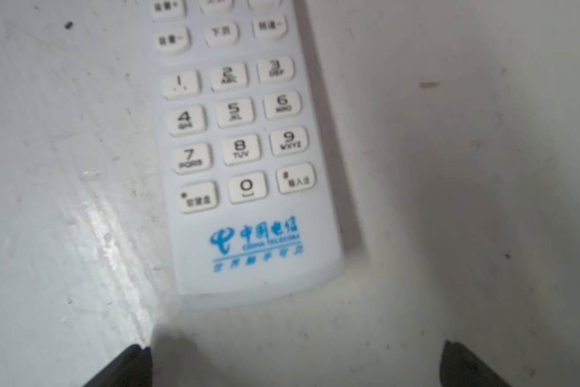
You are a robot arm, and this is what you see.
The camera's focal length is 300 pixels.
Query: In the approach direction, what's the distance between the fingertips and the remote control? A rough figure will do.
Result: roughly 1in
